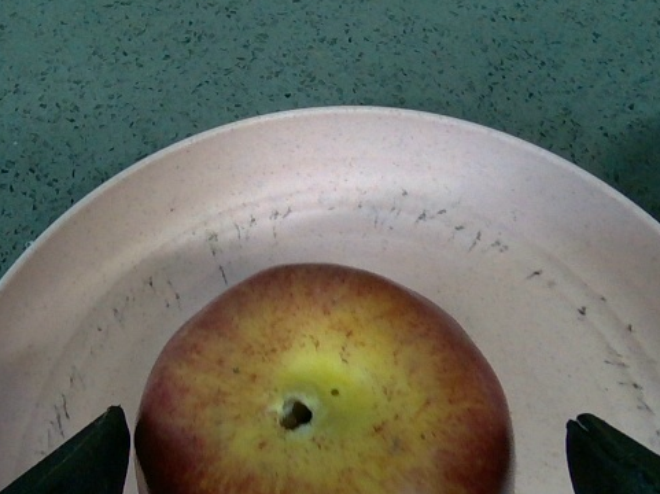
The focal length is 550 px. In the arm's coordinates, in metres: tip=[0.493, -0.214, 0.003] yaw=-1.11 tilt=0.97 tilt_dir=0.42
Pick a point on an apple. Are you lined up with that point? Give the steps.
Apple: at (323, 439)
Going straight down, the gripper lands at: (342, 430)
Gap right in the picture ≈ -0.006 m
Gap up in the picture ≈ -0.005 m
Picture right, in the arm's axes = (cos(yaw), sin(yaw)) = (cos(-1.11), sin(-1.11)) = (0.445, -0.896)
Picture up, in the arm's axes = (-sin(yaw), cos(yaw)) = (0.896, 0.445)
Move = gap right × picture right + gap up × picture up = -0.006 × (0.445, -0.896) + (-0.005) × (0.896, 0.445) = (-0.007, 0.003) m
Goal = tip + move = (0.493, -0.214) + (-0.007, 0.003) = (0.486, -0.211) m
Length of the move = √((-0.007)² + 0.003²) = 0.008 m
Lined up (within 0.02 m)? 0.008 < 0.02, so yes
